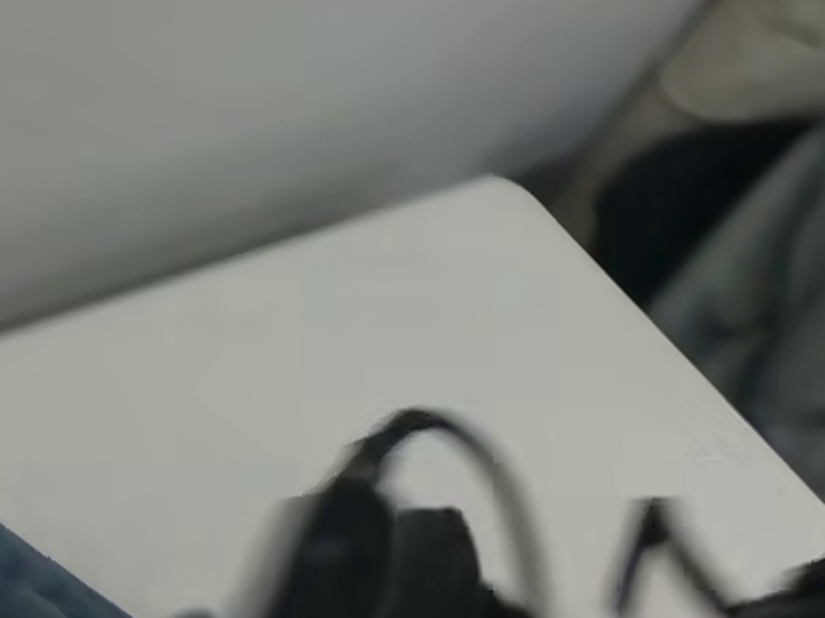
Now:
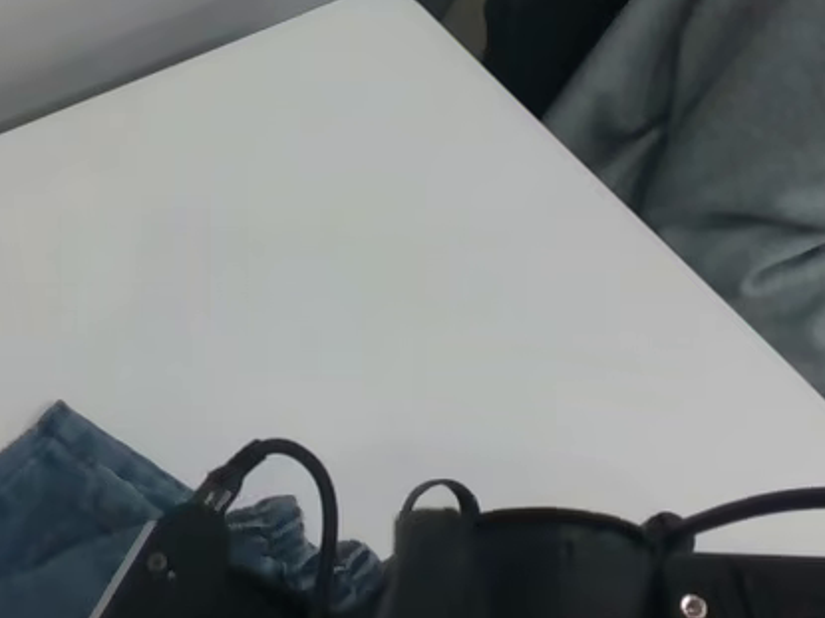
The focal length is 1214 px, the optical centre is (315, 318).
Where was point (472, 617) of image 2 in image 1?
on the gripper
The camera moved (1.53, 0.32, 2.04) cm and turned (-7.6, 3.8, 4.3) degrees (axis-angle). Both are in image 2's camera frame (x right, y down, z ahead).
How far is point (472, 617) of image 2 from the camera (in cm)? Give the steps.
In image 1: it moves with the camera, so can't triangulate
Estimated depth ≈ 10.2 cm
